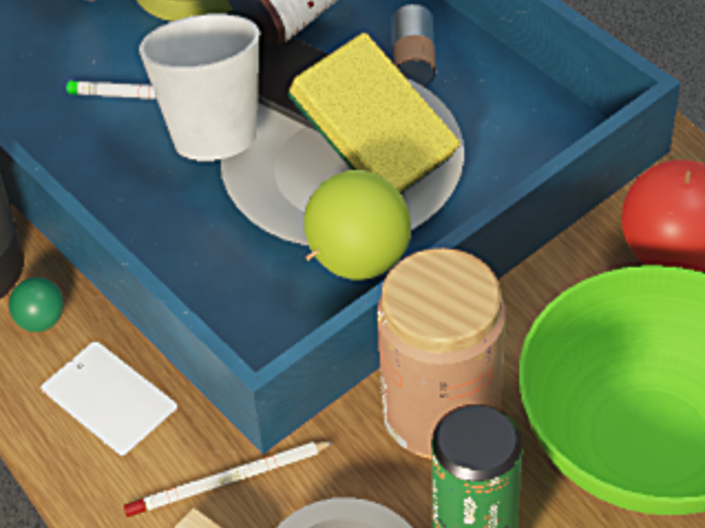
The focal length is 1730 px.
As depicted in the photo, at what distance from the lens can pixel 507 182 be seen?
131.1 cm

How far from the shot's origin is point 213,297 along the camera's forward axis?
1.25m

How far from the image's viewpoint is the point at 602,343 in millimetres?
1188

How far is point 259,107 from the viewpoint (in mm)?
1347

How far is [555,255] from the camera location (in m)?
1.27

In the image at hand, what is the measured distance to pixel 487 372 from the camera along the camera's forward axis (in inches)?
43.25

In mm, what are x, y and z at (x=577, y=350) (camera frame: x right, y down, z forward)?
(152, 58, 1181)

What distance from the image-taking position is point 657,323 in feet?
3.90

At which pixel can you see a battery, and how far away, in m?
(414, 43), 1.361 m

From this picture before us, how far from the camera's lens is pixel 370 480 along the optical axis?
1157 millimetres

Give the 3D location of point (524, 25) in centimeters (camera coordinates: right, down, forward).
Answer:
(13.5, -18.7, 136.4)
